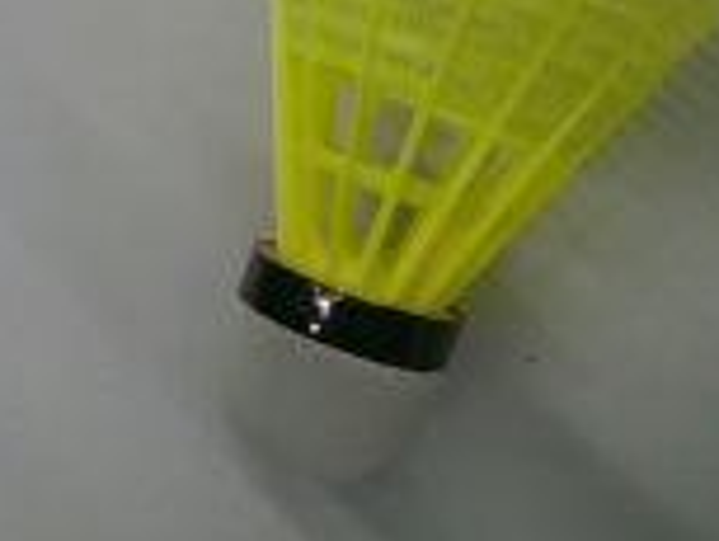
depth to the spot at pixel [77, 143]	147 mm
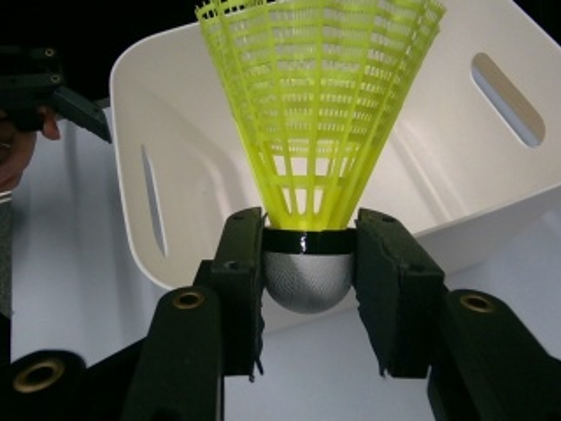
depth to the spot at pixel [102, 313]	306 mm
